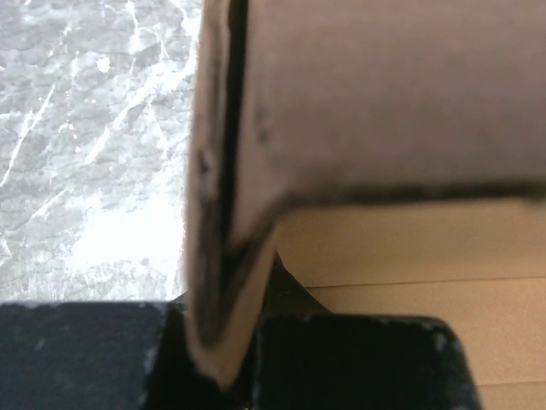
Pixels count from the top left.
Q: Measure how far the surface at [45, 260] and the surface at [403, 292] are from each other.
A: Just about 21.9 cm.
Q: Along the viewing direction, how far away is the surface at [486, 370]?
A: It's 18.7 cm away.
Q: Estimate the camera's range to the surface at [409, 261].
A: Maybe 17.1 cm.
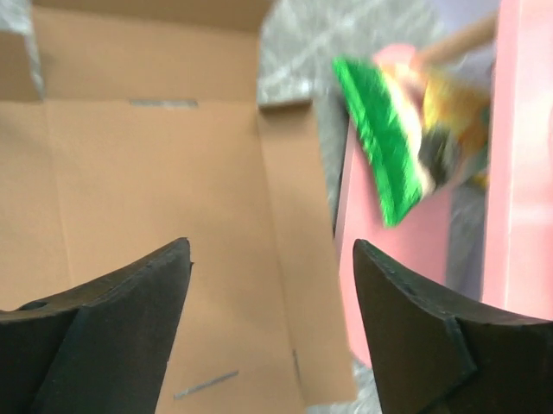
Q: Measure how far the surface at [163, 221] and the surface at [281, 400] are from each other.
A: Just about 21.2 cm.
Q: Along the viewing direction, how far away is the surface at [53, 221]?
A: It's 25.5 cm away.
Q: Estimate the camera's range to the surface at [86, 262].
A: Maybe 26.4 cm.
